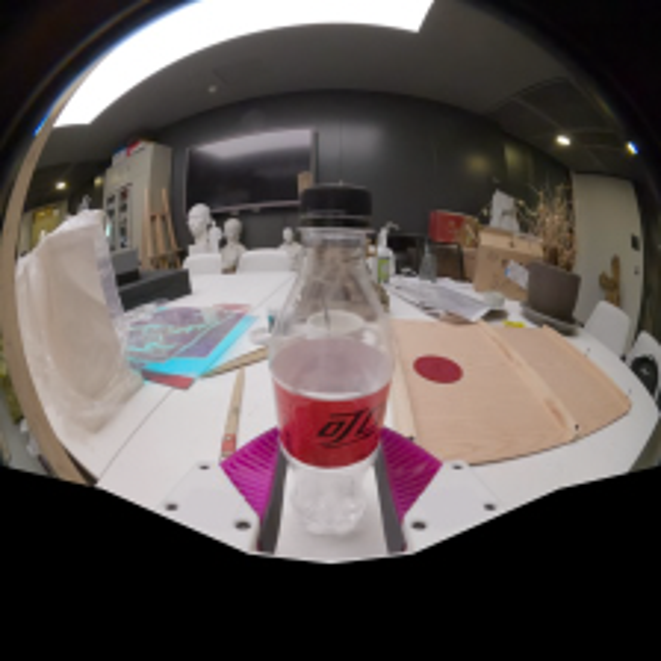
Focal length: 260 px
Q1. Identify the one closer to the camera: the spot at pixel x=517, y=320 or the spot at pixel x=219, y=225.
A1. The spot at pixel x=517, y=320

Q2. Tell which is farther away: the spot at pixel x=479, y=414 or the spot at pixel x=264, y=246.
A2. The spot at pixel x=264, y=246

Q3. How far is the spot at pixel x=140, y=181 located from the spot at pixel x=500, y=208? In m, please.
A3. 3.86 meters

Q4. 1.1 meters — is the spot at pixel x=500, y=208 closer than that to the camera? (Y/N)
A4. N

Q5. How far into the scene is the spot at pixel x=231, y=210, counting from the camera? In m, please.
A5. 2.39 meters

